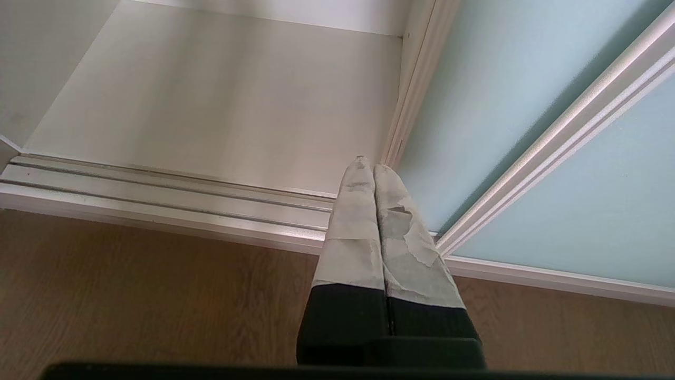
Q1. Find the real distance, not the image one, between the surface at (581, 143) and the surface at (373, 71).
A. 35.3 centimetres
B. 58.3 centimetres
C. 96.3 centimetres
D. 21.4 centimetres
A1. B

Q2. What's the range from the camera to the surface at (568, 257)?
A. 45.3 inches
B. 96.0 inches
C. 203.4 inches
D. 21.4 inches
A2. D

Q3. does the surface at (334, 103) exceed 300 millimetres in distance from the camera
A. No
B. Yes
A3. B

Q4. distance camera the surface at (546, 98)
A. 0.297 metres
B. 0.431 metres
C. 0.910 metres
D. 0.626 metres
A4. A

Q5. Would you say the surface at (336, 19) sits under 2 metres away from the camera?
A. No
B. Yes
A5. B

